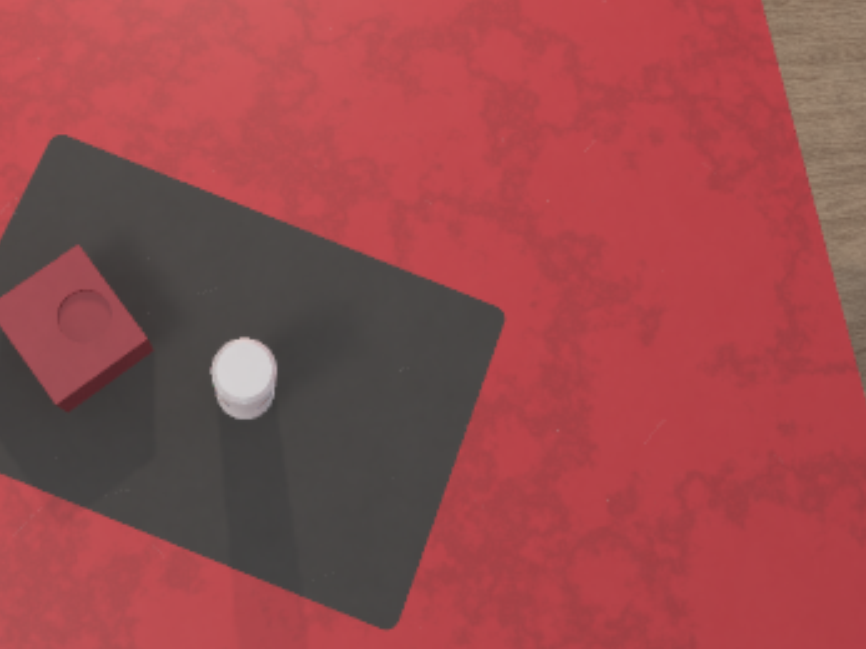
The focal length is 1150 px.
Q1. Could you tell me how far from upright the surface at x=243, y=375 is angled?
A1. 90°

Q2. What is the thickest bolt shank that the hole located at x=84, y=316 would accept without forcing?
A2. 1.9 inches

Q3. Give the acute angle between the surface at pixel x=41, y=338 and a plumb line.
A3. 90°

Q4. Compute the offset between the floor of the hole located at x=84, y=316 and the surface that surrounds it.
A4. 0.2 inches

